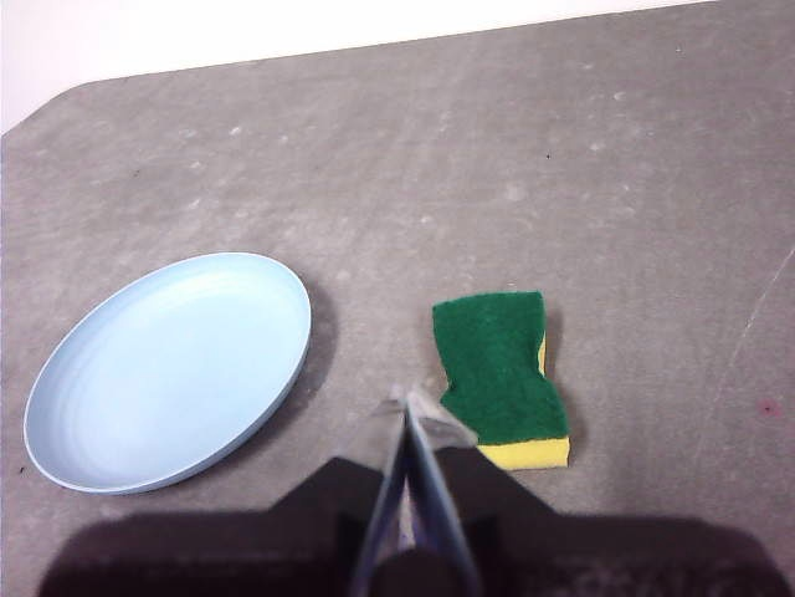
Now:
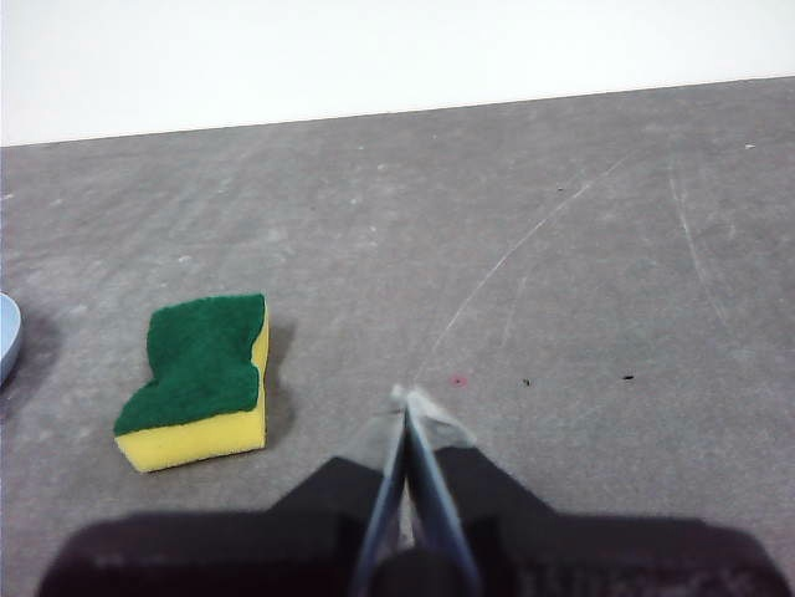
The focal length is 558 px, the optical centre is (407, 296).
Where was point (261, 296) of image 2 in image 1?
[537, 294]
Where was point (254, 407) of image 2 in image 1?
[564, 435]
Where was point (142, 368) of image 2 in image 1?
[419, 351]
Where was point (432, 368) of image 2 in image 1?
[734, 388]
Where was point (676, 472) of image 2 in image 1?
out of view
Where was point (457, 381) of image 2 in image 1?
[767, 408]
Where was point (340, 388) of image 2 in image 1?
[631, 401]
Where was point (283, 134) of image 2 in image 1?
[492, 47]
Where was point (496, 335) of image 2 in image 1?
out of view
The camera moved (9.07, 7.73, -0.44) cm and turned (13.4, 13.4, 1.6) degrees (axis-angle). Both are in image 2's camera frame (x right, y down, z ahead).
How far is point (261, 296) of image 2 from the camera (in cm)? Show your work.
In image 1: (537, 294)
Lens distortion: small
Without the rotation = (537, 294) rotated by (-13.4, -13.4, -1.6) degrees = (407, 424)
Parallax in x = 407 - 261 = 146 px
Pixels from centre = 407 - 407 = 0 px
Depth = (focal length * move right - pixels from centre * move ahead) / parallax = (558 * 9.07 - 0 * (-0.44)) / 146 = (5061.06 - 0) / 146 = 5061.06 / 146 = 34.7 cm
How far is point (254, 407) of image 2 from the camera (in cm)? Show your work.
In image 1: (564, 435)
Lens distortion: small
Without the rotation = (564, 435) rotated by (-13.4, -13.4, -1.6) degrees = (443, 574)
Parallax in x = 443 - 254 = 189 px
Pixels from centre = 443 - 407 = 36 px
Depth = (focal length * move right - pixels from centre * move ahead) / parallax = (558 * 9.07 - 36 * (-0.44)) / 189 = (5061.06 - (-15.84)) / 189 = 5076.9 / 189 = 26.9 cm
